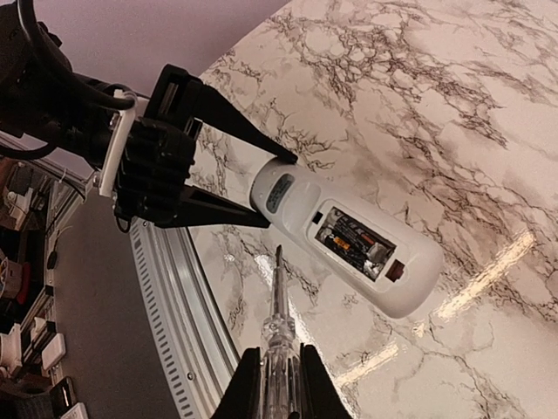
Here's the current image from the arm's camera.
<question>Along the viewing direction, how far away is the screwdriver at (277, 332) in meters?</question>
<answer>0.100 metres</answer>
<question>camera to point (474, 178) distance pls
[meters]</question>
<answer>0.262 metres</answer>
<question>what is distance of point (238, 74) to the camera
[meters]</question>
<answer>0.537 metres</answer>
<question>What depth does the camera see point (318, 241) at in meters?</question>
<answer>0.169 metres</answer>
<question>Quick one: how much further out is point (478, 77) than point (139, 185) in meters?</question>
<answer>0.196 metres</answer>
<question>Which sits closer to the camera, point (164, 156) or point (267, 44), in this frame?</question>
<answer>Point (164, 156)</answer>
